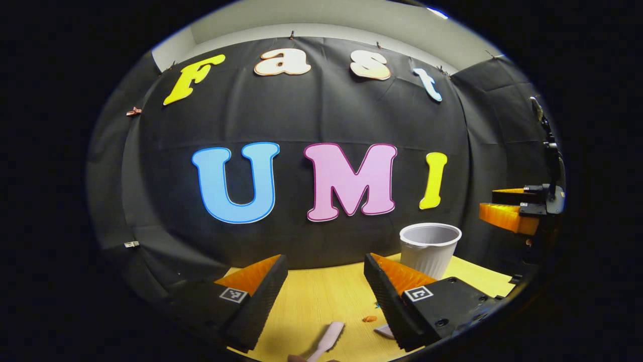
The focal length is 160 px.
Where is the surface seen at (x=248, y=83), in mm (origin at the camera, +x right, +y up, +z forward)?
(-275, 435, 457)

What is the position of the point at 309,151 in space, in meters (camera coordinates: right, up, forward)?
(-0.039, 0.121, 0.523)

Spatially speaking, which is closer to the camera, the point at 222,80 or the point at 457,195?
the point at 222,80

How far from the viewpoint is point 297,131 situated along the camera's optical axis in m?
0.511

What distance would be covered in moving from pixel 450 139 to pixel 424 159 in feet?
0.801

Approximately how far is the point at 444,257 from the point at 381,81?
784 millimetres

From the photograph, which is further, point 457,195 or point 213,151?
point 457,195

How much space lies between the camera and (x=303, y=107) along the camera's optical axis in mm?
508

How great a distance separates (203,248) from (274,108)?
70.0 centimetres

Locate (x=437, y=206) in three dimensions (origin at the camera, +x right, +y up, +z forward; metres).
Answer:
(0.594, -0.134, 0.656)

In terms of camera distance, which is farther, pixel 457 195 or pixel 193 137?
pixel 457 195

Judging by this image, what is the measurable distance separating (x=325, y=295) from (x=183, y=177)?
2.353 ft

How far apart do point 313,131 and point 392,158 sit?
0.314m

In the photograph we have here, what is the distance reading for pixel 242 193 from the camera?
1.622 ft

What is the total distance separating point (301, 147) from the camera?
519 millimetres

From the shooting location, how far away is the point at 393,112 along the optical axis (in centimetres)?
54.9

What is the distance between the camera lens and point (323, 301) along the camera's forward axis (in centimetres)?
41.2

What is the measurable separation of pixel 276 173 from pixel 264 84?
0.396 meters

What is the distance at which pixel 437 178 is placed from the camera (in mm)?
620

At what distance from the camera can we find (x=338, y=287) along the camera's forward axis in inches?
19.33

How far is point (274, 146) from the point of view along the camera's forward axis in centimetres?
49.6
